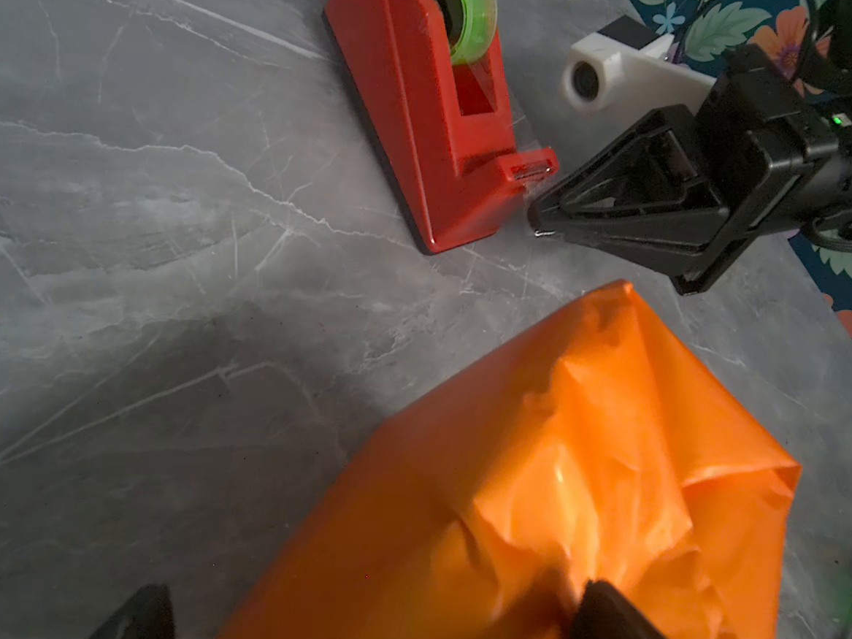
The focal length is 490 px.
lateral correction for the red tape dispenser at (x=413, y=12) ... right
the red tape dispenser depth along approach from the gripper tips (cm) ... 21.3
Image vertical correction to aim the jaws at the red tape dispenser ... up
